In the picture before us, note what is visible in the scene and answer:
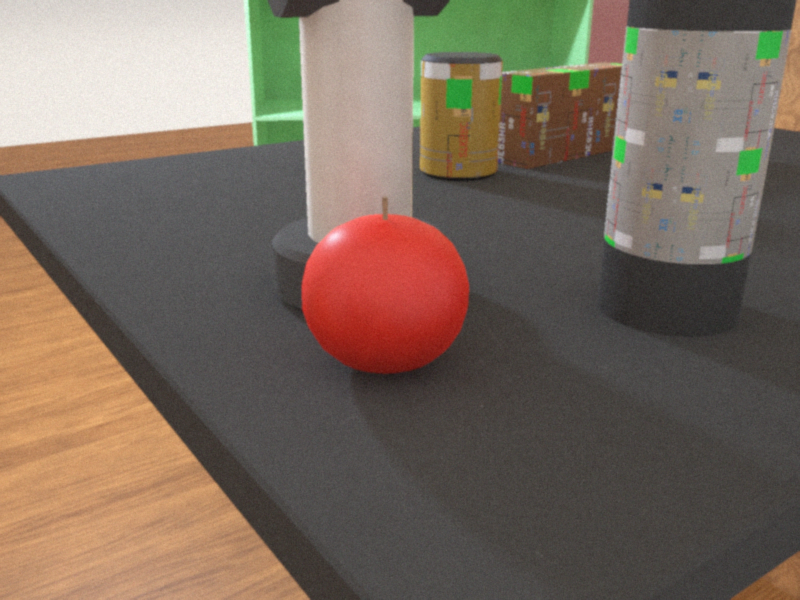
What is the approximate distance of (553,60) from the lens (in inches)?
85.10

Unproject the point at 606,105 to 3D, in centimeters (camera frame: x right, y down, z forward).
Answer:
(21.9, -20.6, 82.8)

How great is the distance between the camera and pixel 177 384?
1.167 feet

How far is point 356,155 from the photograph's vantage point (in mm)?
408

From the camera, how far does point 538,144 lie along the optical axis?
0.772 meters

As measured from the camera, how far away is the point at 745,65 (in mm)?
355

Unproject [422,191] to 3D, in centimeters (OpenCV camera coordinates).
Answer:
(2.0, -9.6, 68.9)

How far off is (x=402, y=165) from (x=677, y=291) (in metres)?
0.158

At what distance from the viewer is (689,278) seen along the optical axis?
393 millimetres

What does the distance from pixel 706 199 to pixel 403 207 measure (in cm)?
15.6

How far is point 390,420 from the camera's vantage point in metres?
0.326

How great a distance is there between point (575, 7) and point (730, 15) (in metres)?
1.744

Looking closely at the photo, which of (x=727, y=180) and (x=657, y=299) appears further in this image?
(x=657, y=299)

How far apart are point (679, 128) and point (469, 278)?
0.161m

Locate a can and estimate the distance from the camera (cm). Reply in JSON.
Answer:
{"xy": [460, 115], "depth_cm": 69.8}

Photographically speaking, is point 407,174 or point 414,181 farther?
point 414,181

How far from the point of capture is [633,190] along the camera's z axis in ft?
1.294

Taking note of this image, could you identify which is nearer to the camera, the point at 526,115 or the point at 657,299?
the point at 657,299
